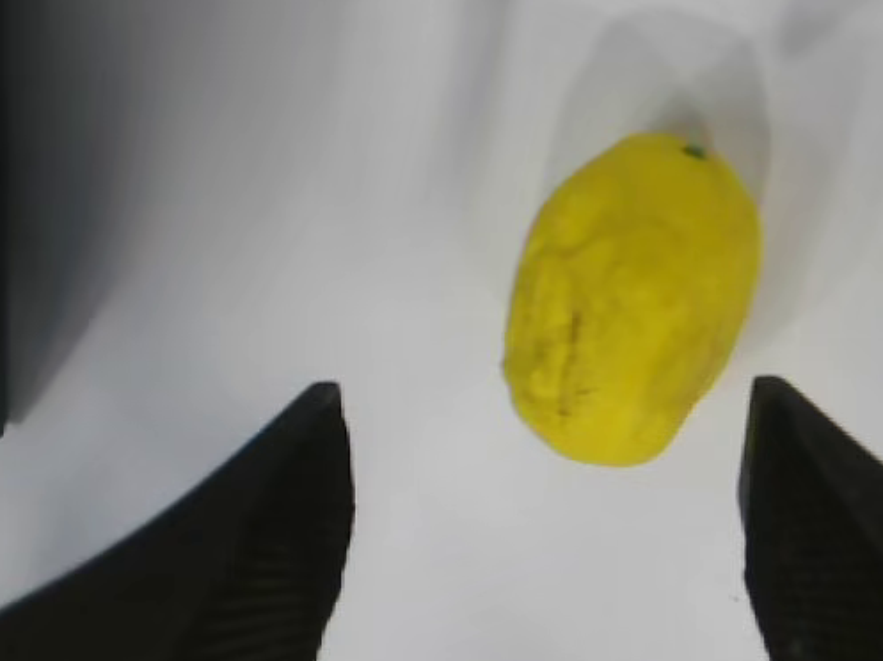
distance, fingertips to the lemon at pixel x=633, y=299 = 1.9 in.
